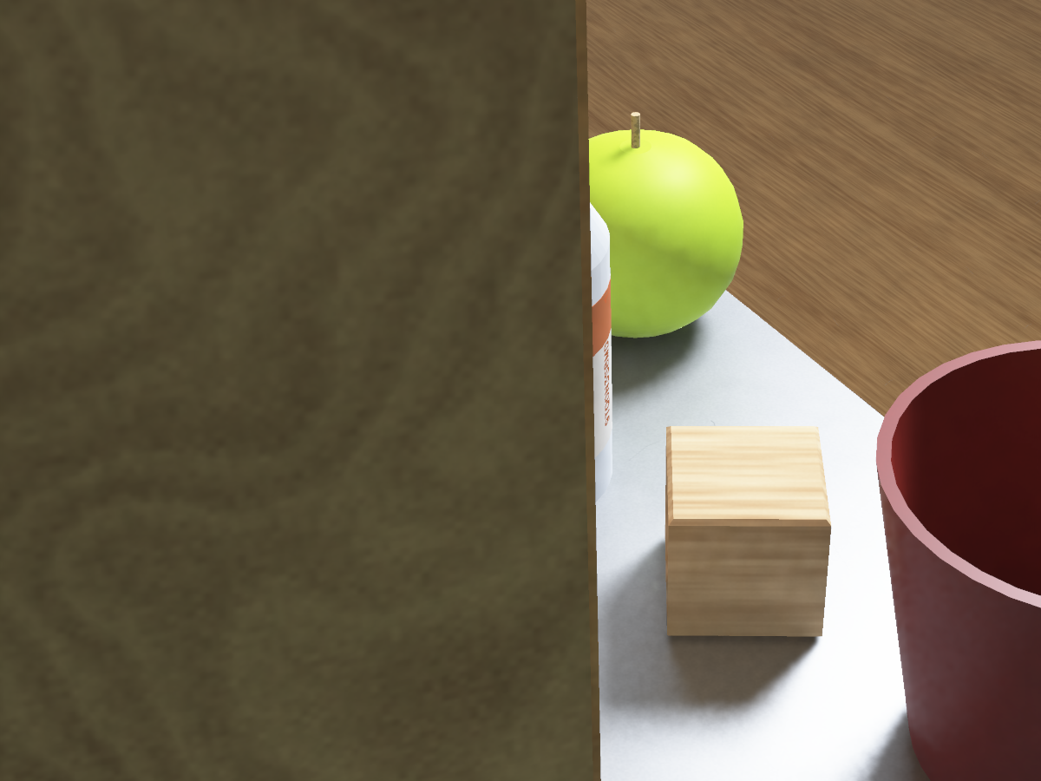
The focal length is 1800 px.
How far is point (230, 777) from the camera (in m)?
0.284
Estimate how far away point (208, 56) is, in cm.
21.5
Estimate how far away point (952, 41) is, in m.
2.196
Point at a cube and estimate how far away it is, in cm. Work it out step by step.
Location: (745, 531)
Opposite edges: (748, 426), (748, 635)
Size in the image = 635 − 426 = 209 px
Real size ≈ 5.0 cm
Depth = focal length × real size ÷ size in the image = 1800 × 5.0 ÷ 209 = 43.1 cm
